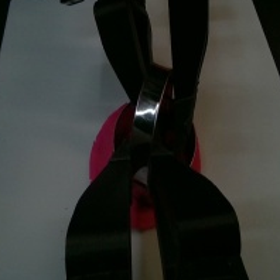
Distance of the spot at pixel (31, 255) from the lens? Looks like 0.155 metres.
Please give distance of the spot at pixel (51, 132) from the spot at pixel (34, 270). It comes to 0.076 metres.
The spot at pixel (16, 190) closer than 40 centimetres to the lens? Yes.
